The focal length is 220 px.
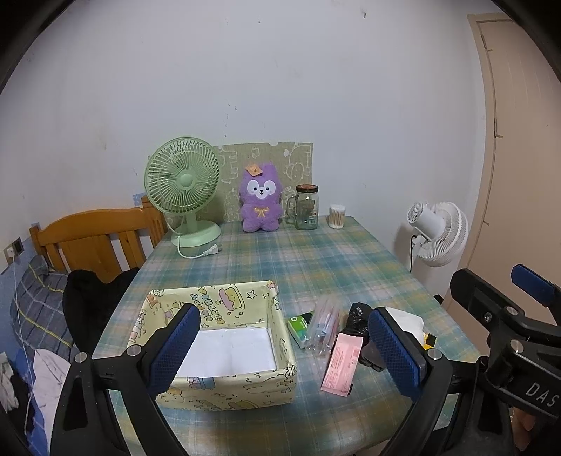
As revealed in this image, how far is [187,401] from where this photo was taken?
0.609 feet

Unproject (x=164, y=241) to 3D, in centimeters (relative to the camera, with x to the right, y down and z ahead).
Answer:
(-40.1, -1.4, 65.3)

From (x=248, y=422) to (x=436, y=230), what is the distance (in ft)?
2.88

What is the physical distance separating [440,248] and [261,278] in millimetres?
703

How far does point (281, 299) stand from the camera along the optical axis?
1.390ft

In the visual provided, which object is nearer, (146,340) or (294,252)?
(146,340)

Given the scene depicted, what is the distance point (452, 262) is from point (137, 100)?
1.84 m

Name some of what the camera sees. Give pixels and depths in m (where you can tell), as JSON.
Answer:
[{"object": "purple plush toy", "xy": [261, 202], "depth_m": 0.672}, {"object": "cotton swab cup", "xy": [337, 216], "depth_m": 0.711}, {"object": "yellow patterned fabric box", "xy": [224, 333], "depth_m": 0.327}, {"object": "glass jar", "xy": [307, 207]}, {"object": "green desk fan", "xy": [184, 189], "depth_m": 0.502}]

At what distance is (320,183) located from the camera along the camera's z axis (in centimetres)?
77.6

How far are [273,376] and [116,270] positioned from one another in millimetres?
960

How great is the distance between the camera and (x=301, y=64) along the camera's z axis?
0.55 metres

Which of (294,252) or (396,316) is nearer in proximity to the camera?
(396,316)

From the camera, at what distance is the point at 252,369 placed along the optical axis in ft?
0.90

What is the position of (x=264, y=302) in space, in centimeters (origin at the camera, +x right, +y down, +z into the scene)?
(-2.9, 8.6, 32.1)

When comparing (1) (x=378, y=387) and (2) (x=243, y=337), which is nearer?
(1) (x=378, y=387)

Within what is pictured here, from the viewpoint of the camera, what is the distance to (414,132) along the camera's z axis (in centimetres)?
70.7

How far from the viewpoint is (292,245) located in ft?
2.04

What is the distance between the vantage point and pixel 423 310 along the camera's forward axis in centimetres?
36.4
